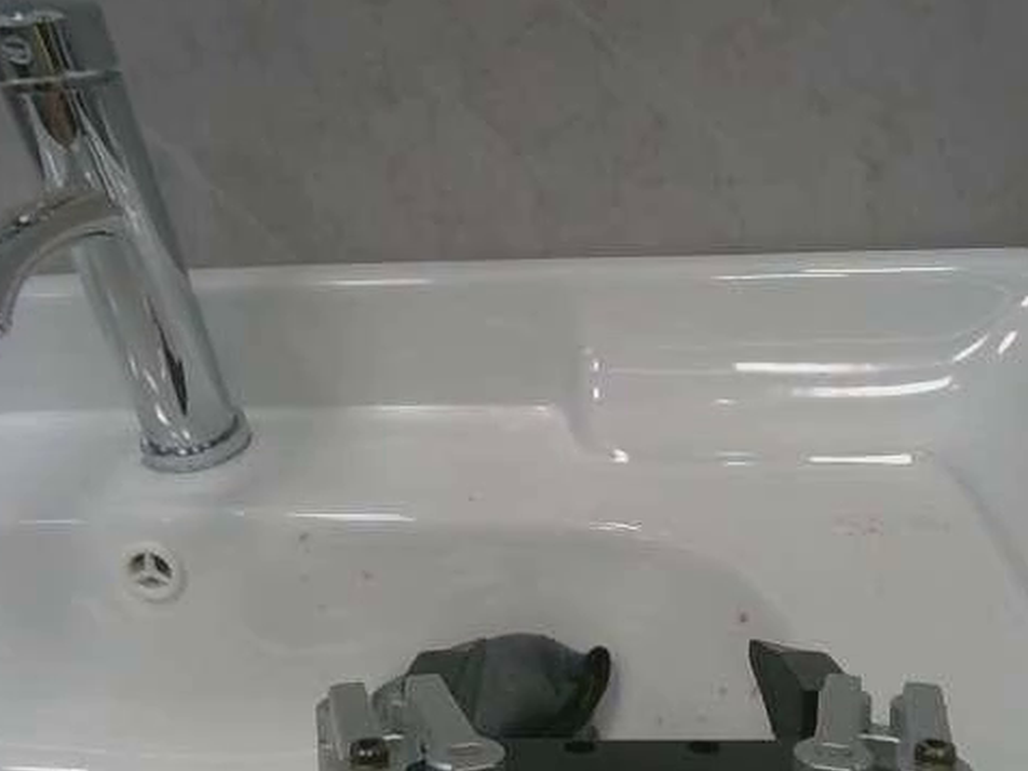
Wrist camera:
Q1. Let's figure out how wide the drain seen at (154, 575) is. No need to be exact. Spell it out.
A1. Three centimetres

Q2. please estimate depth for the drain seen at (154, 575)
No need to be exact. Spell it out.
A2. Thirty-seven centimetres

